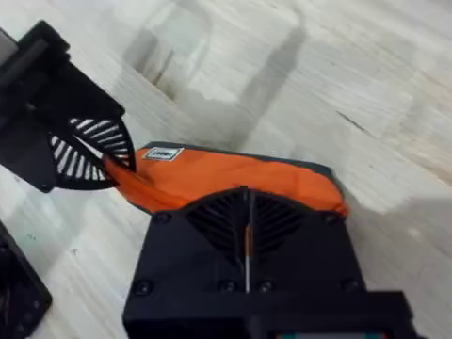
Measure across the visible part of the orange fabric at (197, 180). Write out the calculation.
Physical size ~ 17.7 cm
Opposite edges: (114, 179), (332, 183)
Apparent size = sqrt((332 - 114)**2 + (183 - 179)**2) = 218 px
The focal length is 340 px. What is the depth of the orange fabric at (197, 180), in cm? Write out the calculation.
Distance = focal length * physical size / apparent size = 340 * 17.7 / 218 = 27.6 cm
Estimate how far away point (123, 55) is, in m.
0.43
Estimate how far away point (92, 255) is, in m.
0.41
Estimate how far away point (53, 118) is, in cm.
24.8
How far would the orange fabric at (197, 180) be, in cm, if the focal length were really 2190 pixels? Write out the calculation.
Distance = focal length * physical size / apparent size = 2190 * 17.7 / 218 = 177.8 cm
